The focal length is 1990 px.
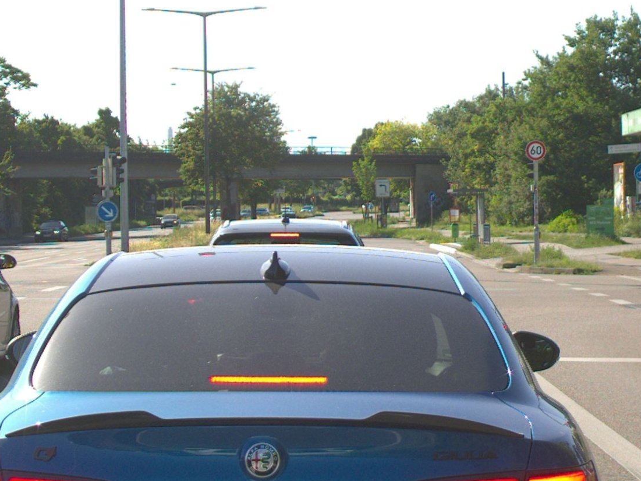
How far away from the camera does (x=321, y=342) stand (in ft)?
15.5

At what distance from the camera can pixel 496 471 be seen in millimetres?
4650

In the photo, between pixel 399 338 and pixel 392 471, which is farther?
pixel 399 338

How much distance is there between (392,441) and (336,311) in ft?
2.06

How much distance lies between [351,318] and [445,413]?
0.41 metres

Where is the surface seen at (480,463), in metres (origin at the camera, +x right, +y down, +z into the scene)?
(0.37, 0.52, 4.65)

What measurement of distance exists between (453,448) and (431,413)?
35 centimetres

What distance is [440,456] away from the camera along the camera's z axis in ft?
15.0

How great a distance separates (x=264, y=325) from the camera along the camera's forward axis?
5.09 m

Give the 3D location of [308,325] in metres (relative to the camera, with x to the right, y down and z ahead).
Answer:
(-0.03, 0.22, 5.11)

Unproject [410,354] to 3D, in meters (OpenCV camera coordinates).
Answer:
(0.23, 0.29, 5.16)

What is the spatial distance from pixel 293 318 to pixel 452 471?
2.35 feet

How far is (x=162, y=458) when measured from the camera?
15.0 feet

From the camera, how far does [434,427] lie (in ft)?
15.8

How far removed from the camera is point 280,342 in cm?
481

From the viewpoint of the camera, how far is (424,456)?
456 cm

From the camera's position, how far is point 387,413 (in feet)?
15.9

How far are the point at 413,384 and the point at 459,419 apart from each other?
0.18 m

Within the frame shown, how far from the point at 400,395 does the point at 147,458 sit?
612 mm
